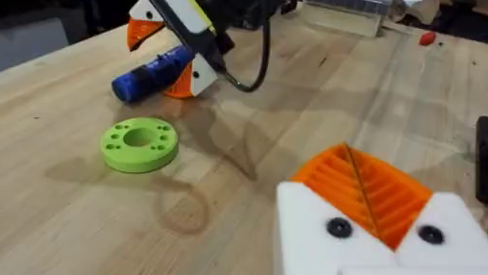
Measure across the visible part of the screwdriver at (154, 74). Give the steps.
True span ≈ 4.5 cm
Edges: (148, 63), (163, 90)
Span in pixels = √((163 − 148)² + (90 − 63)²) = 31 px
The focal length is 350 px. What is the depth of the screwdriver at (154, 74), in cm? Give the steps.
Depth = focal length × true span / span in pixels = 350 × 4.5 / 31 = 50.8 cm
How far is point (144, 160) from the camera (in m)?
0.395
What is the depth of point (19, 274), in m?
0.297
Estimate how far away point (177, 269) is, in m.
0.313
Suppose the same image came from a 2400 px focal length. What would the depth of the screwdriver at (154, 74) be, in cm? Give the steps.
Depth = focal length × true span / span in pixels = 2400 × 4.5 / 31 = 348.4 cm
